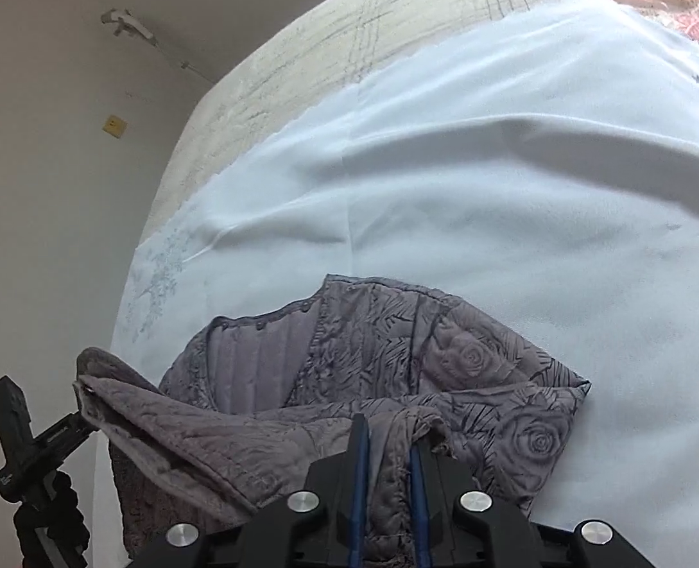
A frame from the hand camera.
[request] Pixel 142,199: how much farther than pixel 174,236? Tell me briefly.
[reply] Pixel 142,199 is farther from the camera than pixel 174,236 by 73.3 cm.
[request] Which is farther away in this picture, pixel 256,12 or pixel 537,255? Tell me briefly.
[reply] In this photo, of pixel 256,12 and pixel 537,255, the more distant one is pixel 256,12.
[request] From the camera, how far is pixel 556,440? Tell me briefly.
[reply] The range from the camera to pixel 556,440 is 15.4 cm.
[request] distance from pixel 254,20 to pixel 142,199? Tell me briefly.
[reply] In the real scene, pixel 254,20 and pixel 142,199 are separated by 81.9 cm, point to point.
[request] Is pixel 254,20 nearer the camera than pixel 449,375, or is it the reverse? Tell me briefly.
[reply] Of pixel 254,20 and pixel 449,375, the lower depth value goes to pixel 449,375.
